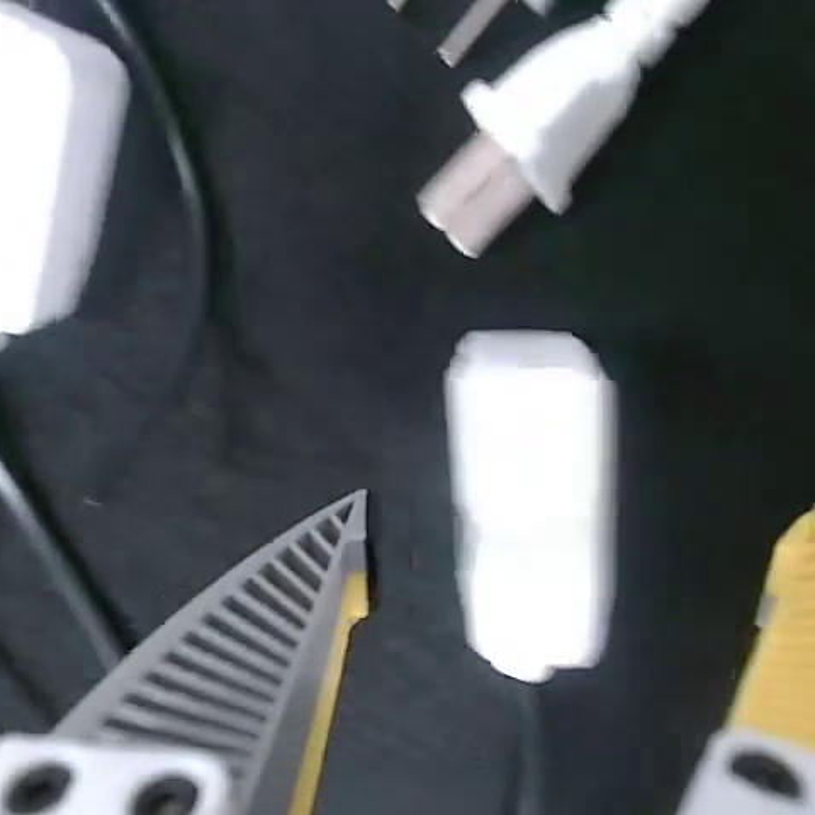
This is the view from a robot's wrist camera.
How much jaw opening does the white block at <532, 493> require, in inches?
Around 1.2 inches, I'd say.
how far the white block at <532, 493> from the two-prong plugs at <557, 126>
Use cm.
About 6.6 centimetres, straight-line.
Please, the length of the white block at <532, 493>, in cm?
Roughly 7.1 centimetres.
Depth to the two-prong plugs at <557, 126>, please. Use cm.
About 13.6 centimetres.
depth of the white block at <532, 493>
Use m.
It's roughly 0.143 metres from the lens.
